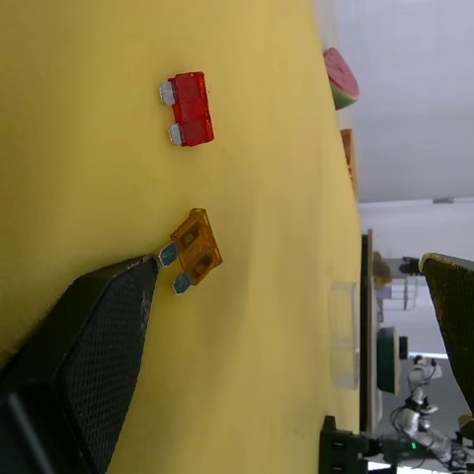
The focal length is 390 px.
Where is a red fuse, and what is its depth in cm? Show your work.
Location: (185, 93)
Endpoints: (180, 75), (191, 145)
Size in pixels = sqrt((191 - 180)^2 + (145 - 75)^2) = 71 px
Real size: about 1.8 cm
Depth = focal length * real size / size in pixels = 390 * 1.8 / 71 = 9.9 cm
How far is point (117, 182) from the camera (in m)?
0.088
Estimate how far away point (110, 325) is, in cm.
6.9
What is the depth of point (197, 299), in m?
0.118
